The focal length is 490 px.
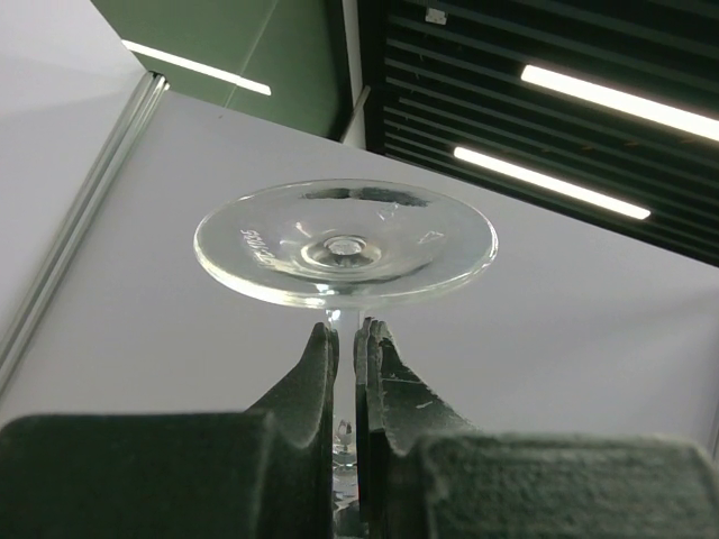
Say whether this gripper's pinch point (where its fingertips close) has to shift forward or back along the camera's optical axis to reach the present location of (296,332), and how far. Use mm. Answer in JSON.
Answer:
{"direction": "forward", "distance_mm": 590}

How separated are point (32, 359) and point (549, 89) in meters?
2.127

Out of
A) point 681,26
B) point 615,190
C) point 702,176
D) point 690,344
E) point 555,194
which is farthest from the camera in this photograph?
point 555,194

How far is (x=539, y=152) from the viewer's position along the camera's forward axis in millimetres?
2534

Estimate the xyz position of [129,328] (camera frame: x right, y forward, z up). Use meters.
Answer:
(-0.363, 0.760, -0.093)

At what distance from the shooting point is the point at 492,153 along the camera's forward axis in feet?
8.896

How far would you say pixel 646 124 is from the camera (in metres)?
2.043

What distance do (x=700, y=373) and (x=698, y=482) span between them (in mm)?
810

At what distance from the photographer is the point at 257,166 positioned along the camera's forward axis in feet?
2.623

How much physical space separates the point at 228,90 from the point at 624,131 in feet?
5.770

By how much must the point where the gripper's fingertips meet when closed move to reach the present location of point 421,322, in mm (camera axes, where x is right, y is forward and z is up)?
(93, 572, -60)

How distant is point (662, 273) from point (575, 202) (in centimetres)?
222.4

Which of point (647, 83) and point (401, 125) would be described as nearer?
point (647, 83)

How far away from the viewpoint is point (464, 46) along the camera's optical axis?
7.106 ft

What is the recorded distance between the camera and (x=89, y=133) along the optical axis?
2.496 ft

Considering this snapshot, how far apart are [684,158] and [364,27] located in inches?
61.14

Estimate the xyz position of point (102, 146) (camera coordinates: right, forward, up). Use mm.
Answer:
(-428, 798, 205)

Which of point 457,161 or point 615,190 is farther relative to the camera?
point 457,161

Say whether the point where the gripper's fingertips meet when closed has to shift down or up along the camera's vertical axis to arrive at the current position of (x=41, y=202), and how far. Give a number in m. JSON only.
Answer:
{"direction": "up", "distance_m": 0.120}

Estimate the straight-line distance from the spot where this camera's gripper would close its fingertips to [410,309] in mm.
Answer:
584

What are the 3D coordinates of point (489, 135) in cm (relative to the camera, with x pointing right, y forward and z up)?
(68.7, 257.9, 71.3)

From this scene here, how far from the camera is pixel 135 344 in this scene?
75.4cm

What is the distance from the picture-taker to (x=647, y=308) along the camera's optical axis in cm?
70.4

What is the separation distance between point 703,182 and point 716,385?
1954mm

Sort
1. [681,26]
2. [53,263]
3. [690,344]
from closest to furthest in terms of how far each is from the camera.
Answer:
[690,344], [53,263], [681,26]

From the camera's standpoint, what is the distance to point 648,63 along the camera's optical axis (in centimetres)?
172.5
